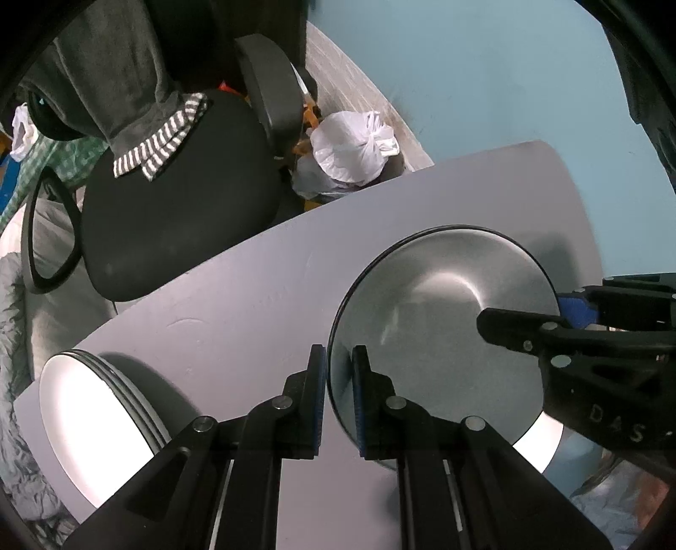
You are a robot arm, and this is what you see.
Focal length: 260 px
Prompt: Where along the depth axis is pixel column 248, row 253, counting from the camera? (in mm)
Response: 178mm

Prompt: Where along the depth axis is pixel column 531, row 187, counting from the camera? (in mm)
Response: 207mm

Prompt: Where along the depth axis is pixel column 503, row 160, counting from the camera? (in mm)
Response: 206mm

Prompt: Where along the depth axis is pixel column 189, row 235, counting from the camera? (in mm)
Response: 392mm

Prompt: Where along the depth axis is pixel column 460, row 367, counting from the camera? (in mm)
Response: 130mm

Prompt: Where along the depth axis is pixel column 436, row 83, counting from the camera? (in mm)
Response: 345mm

